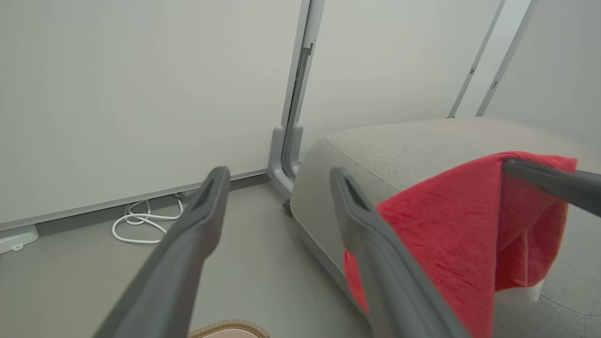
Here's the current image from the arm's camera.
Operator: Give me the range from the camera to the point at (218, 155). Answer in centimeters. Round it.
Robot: around 79 cm
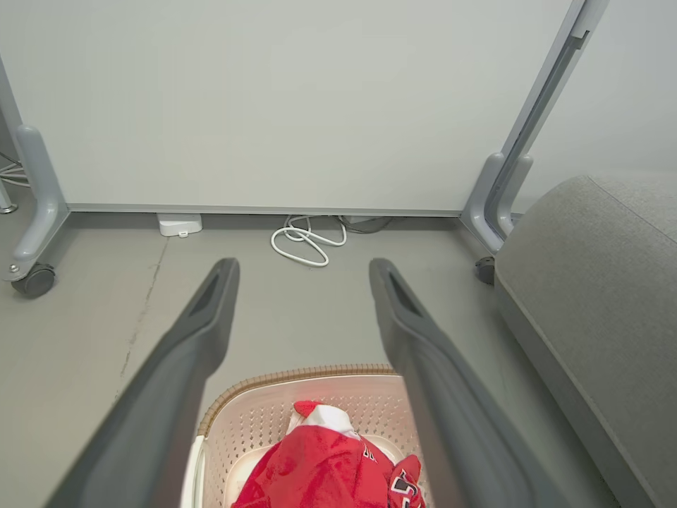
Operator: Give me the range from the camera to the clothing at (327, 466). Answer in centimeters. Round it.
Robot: around 31 cm
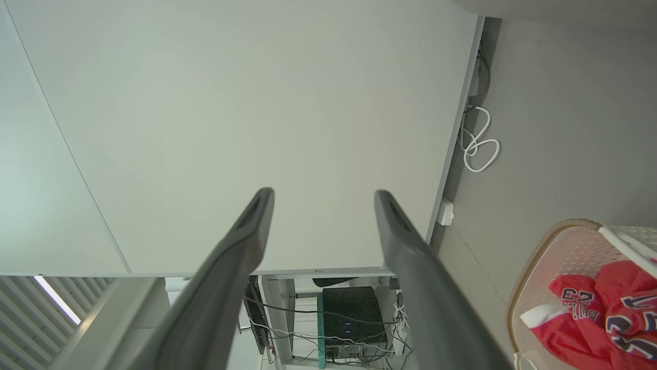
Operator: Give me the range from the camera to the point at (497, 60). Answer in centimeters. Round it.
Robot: around 65 cm
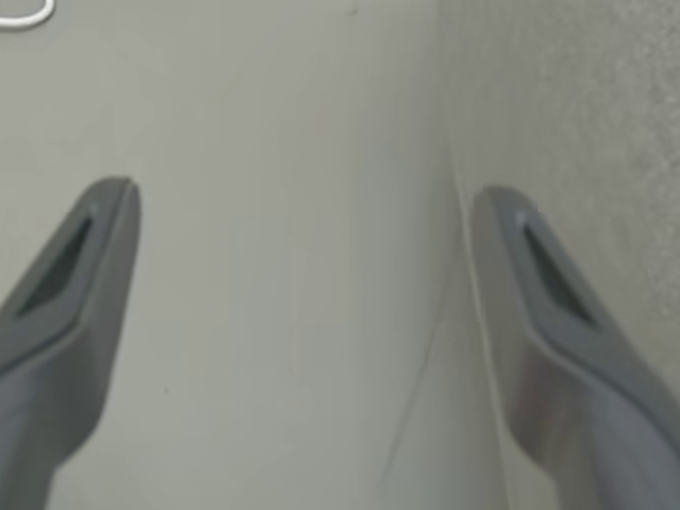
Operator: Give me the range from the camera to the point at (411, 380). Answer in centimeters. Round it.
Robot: around 48 cm
